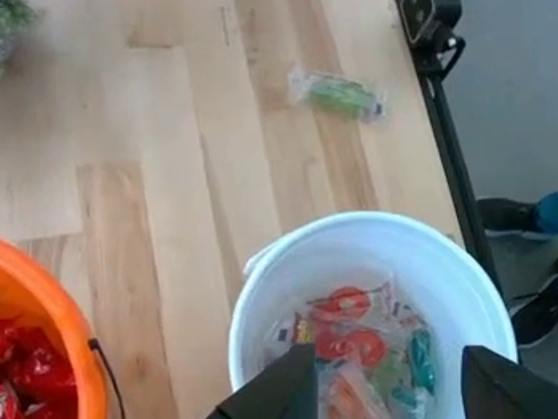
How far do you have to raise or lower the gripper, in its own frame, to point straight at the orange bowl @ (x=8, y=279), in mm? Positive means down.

21

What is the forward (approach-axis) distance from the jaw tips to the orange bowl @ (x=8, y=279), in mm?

109

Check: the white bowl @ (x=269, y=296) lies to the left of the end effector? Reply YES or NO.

YES

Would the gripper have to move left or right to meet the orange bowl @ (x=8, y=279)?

left

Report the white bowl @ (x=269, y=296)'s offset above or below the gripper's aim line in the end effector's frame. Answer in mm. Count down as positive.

49

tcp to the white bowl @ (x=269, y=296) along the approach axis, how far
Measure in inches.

6.3

